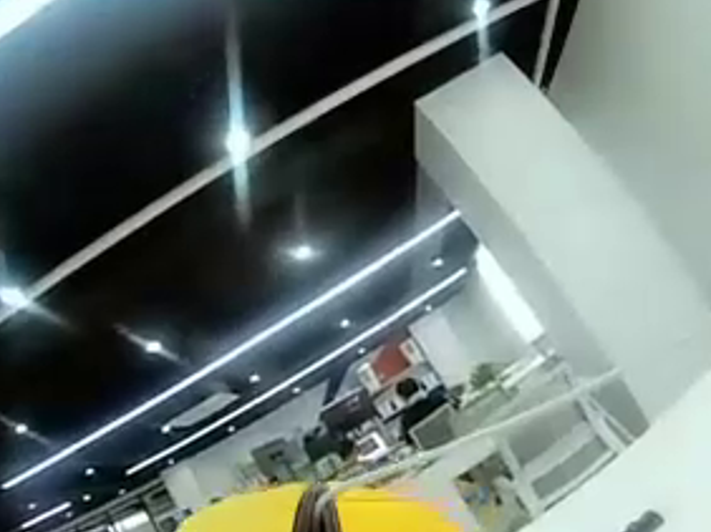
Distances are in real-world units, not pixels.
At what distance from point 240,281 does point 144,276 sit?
0.922 meters

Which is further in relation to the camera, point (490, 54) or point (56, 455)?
point (56, 455)

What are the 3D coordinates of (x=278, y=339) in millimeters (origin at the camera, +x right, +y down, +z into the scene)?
(-763, 737, 5287)

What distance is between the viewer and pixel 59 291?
3.119 metres

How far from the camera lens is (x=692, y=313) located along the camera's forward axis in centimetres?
253.1

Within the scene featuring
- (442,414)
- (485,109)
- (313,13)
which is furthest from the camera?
(442,414)

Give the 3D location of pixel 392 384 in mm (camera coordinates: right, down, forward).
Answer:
(358, 1130, 5015)

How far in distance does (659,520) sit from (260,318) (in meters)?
4.610

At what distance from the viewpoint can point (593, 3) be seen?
2963 millimetres

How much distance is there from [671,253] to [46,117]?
3.297 meters

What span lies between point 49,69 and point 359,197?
2.693 m

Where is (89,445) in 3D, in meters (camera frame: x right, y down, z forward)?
(-2.788, 1.947, 4.963)

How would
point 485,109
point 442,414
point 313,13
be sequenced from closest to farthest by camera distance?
point 313,13 < point 485,109 < point 442,414

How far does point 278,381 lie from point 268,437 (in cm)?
58.0

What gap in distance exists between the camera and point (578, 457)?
2084 mm

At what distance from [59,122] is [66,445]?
399.2 centimetres

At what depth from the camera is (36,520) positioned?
4201 millimetres

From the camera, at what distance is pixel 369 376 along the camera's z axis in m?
5.077

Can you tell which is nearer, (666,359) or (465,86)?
(666,359)

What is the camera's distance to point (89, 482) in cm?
457.3

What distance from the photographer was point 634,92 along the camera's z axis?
3119mm

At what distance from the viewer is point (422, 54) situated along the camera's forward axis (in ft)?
9.470

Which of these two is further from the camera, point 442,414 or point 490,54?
point 442,414
